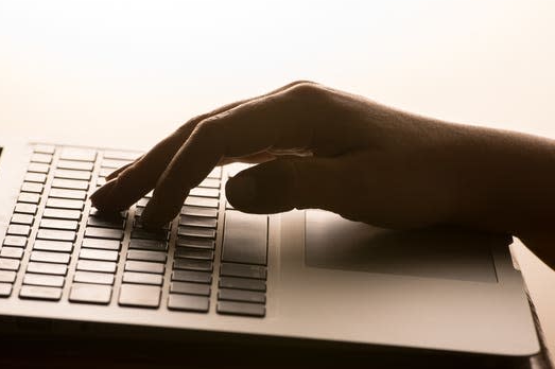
Input: Please give distance of the trackpad at 396,250 from the laptop keyboard at 126,248. A rough figure will do.
Output: 0.11 m
